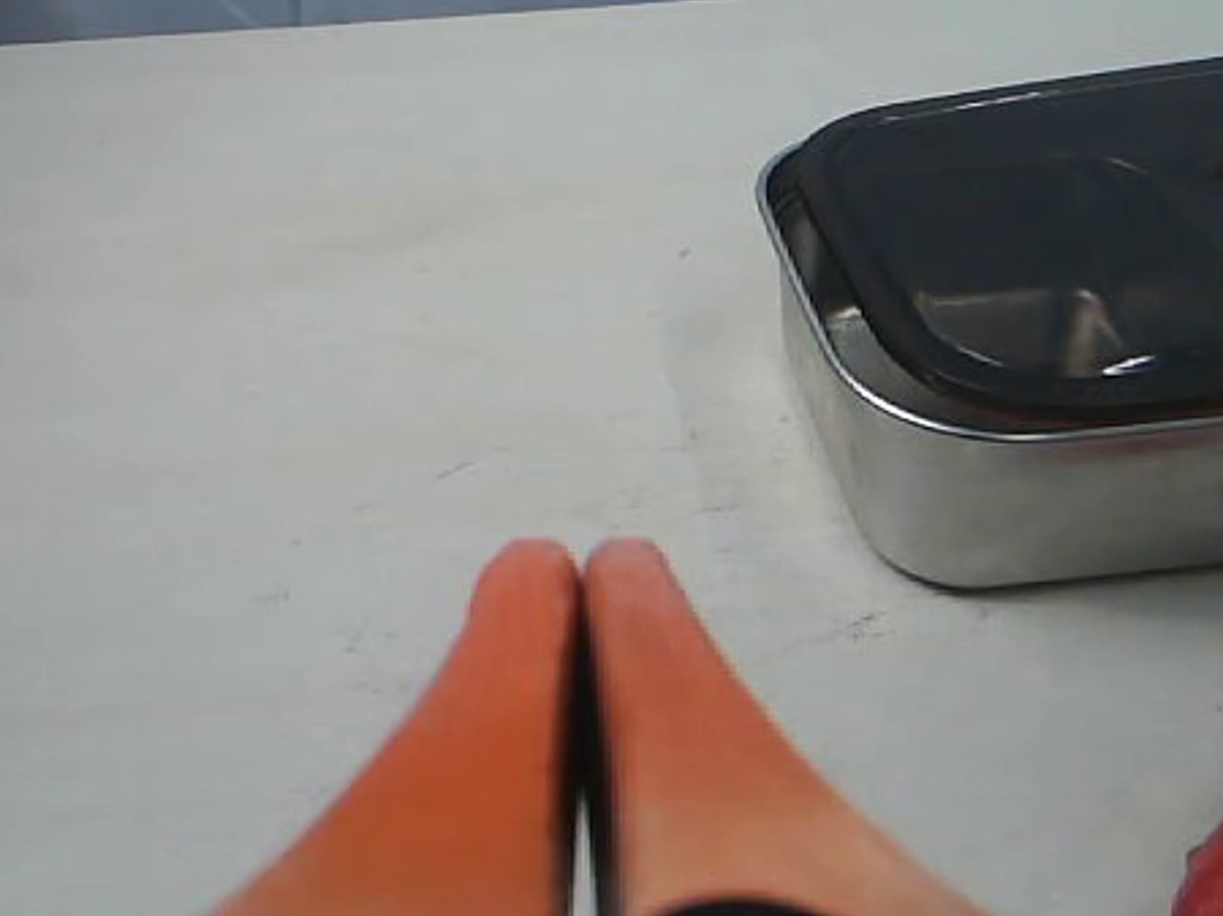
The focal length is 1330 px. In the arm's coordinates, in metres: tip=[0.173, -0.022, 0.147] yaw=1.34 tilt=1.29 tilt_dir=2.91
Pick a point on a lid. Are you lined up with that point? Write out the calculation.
Lid: pixel (1205, 235)
Going straight down, the gripper lands: below the picture
Error right in the picture ~ 0.157 m
Error up in the picture ~ 0.198 m
Picture right, in the arm's axes = (cos(yaw), sin(yaw)) = (cos(1.34), sin(1.34)) = (0.229, 0.973)
Picture up, in the arm's axes = (-sin(yaw), cos(yaw)) = (-0.973, 0.229)
Move = error right * picture right + error up * picture up = 0.157 * (0.229, 0.973) + 0.198 * (-0.973, 0.229) = (-0.157, 0.198) m
New position = tip + move = (0.173, -0.022) + (-0.157, 0.198) = (0.016, 0.176) m
Length of the move = sqrt((-0.157)**2 + 0.198**2) = 0.253 m
Lined up (within 0.02 m)? 0.253 >= 0.02, so no
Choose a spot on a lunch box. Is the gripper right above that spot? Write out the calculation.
Lunch box: pixel (1107, 311)
Going straight down, the gripper lands: below the picture
Error right in the picture ~ 0.125 m
Error up in the picture ~ 0.172 m
Picture right, in the arm's axes = (cos(yaw), sin(yaw)) = (cos(1.34), sin(1.34)) = (0.229, 0.973)
Picture up, in the arm's axes = (-sin(yaw), cos(yaw)) = (-0.973, 0.229)
Move = error right * picture right + error up * picture up = 0.125 * (0.229, 0.973) + 0.172 * (-0.973, 0.229) = (-0.139, 0.161) m
New position = tip + move = (0.173, -0.022) + (-0.139, 0.161) = (0.034, 0.139) m
Length of the move = sqrt((-0.139)**2 + 0.161**2) = 0.213 m
Lined up (within 0.02 m)? 0.213 >= 0.02, so no
